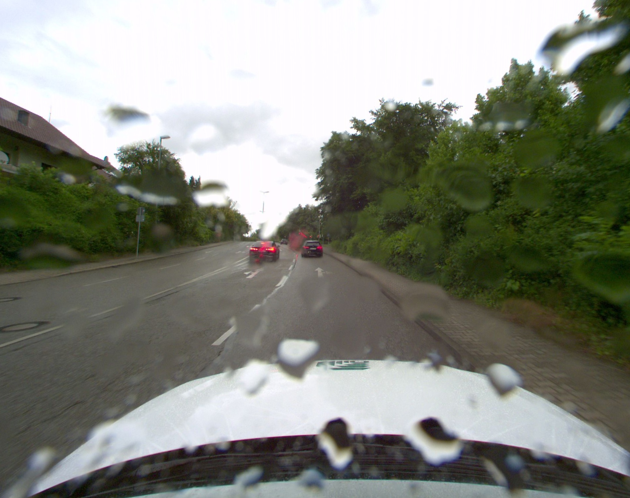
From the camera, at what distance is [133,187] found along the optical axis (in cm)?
3049

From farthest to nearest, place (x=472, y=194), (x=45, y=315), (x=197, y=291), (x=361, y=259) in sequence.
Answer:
(x=361, y=259)
(x=197, y=291)
(x=472, y=194)
(x=45, y=315)

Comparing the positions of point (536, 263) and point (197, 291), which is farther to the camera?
point (197, 291)

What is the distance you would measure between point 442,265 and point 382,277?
3.05 meters

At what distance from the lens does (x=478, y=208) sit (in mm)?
8330

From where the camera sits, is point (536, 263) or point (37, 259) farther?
point (37, 259)

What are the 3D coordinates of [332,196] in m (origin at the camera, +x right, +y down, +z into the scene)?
(2.72, -7.50, 45.71)

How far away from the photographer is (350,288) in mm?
9932

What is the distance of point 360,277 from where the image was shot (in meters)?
12.7

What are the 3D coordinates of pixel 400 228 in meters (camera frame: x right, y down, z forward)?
(4.27, -1.02, 15.61)

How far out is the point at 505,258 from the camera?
20.6 ft

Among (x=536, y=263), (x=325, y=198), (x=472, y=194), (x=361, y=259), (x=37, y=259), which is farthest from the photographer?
(x=325, y=198)

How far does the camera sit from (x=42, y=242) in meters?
16.4

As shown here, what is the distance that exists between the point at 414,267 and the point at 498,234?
5.55 metres

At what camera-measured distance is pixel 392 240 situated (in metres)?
15.0

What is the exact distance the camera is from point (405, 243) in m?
12.6

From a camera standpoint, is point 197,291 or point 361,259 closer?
point 197,291

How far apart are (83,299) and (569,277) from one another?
1106cm

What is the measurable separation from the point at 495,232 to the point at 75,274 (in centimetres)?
1740

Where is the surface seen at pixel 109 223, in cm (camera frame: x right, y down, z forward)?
(-1294, -161, 2148)

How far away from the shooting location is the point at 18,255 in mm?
15652

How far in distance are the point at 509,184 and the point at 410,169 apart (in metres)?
24.2

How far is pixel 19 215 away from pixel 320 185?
32.5m
